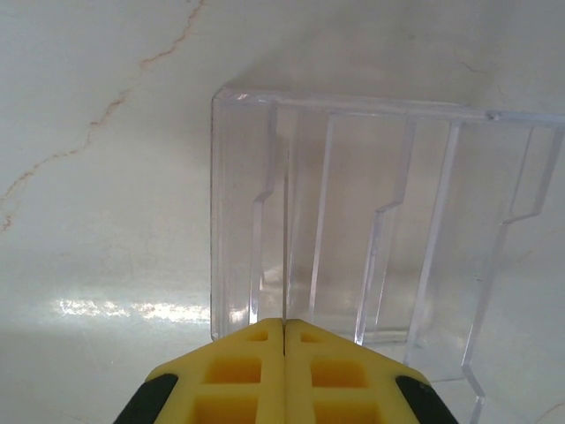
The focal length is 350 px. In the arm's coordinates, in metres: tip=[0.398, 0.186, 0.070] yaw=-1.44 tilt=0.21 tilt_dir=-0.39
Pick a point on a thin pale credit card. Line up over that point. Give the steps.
Thin pale credit card: at (284, 230)
Where the gripper would land: (272, 259)
Error right in the image ≈ 0.005 m
Error up in the image ≈ 0.012 m
Image right, in the arm's axes = (cos(yaw), sin(yaw)) = (cos(-1.44), sin(-1.44)) = (0.130, -0.991)
Image up, in the arm's axes = (-sin(yaw), cos(yaw)) = (0.991, 0.130)
Move = error right × image right + error up × image up = 0.005 × (0.130, -0.991) + 0.012 × (0.991, 0.130) = (0.013, -0.003) m
Goal = tip + move = (0.398, 0.186) + (0.013, -0.003) = (0.411, 0.183) m
Distance to move = √(0.013² + (-0.003)²) = 0.013 m
Lined up to begin with (within 0.02 m)? 0.013 < 0.02, so yes
